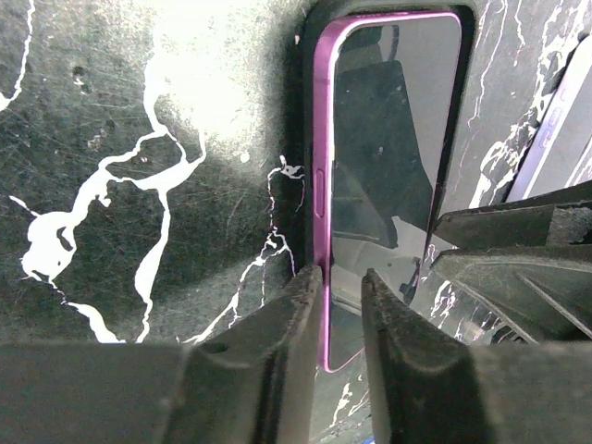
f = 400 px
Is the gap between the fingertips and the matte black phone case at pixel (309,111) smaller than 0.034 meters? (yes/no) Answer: no
